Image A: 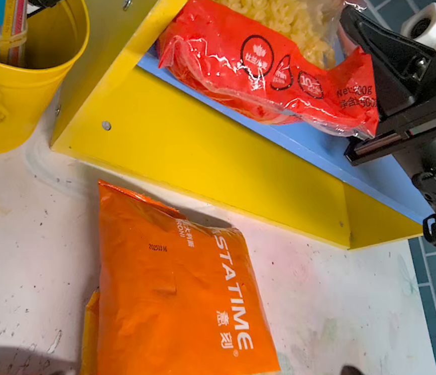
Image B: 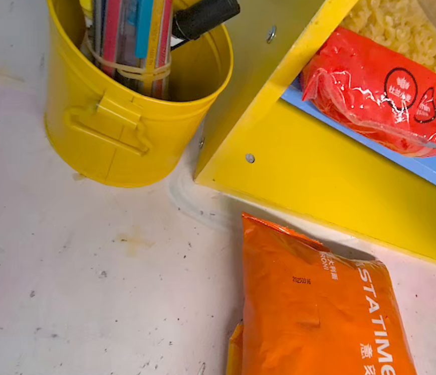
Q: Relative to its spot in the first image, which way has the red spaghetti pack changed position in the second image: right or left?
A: right
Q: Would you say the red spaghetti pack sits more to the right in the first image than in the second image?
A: no
